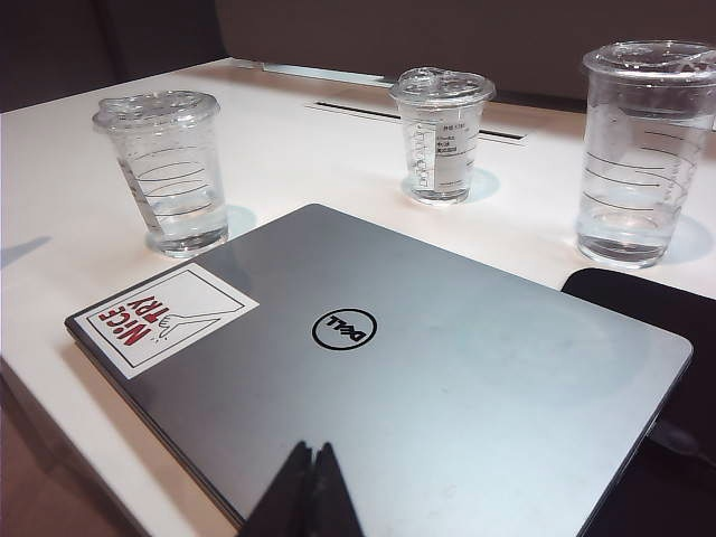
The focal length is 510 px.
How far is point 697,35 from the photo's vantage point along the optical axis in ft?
1.891

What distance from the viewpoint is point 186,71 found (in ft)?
3.786

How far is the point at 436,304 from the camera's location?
0.322 metres

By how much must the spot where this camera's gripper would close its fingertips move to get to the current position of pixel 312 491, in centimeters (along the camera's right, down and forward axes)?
(0.0, 0.3, -0.5)

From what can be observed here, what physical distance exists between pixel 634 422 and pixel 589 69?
223mm

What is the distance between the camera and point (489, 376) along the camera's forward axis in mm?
267

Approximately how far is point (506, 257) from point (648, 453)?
194 millimetres

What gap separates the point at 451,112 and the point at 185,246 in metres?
0.256

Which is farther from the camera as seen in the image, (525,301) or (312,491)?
(525,301)

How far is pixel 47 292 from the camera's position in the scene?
41.0 centimetres

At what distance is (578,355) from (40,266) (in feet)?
1.430

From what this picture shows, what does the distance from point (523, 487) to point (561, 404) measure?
0.172 ft

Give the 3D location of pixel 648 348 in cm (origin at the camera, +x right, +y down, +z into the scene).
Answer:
(15.3, 4.4, 27.6)

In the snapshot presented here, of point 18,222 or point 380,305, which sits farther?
point 18,222

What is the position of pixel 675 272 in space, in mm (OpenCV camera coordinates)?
(228, 4, 375)

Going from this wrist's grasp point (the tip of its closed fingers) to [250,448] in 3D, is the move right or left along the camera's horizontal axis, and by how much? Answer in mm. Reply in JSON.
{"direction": "left", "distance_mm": 45}

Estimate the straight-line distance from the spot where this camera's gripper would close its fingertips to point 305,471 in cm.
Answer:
0.3

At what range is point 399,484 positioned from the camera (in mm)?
218

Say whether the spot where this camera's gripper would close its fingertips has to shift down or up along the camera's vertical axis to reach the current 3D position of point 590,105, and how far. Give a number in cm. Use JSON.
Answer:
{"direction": "up", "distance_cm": 14.7}

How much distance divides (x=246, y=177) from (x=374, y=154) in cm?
15.7

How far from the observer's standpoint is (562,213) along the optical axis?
18.37 inches

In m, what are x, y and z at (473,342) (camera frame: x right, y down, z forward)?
(0.062, 0.043, 0.290)

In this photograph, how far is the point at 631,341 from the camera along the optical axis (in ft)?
0.922

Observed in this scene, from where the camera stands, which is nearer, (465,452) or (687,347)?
(465,452)

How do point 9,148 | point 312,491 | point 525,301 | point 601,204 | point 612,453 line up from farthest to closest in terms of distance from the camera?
point 9,148 → point 601,204 → point 525,301 → point 612,453 → point 312,491

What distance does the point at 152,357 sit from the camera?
0.983ft

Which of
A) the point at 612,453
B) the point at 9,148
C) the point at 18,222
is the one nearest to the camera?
the point at 612,453
